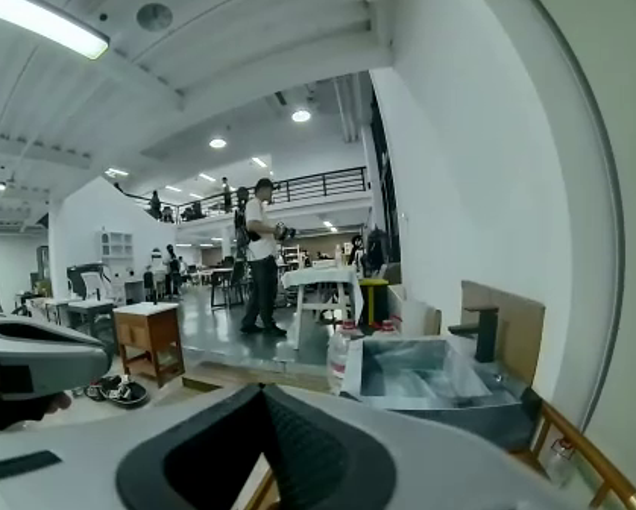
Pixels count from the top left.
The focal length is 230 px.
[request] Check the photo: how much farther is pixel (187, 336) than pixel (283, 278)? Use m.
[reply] 0.42
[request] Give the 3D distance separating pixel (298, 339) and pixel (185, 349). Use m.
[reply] 1.24
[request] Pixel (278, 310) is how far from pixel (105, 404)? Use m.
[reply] 2.85
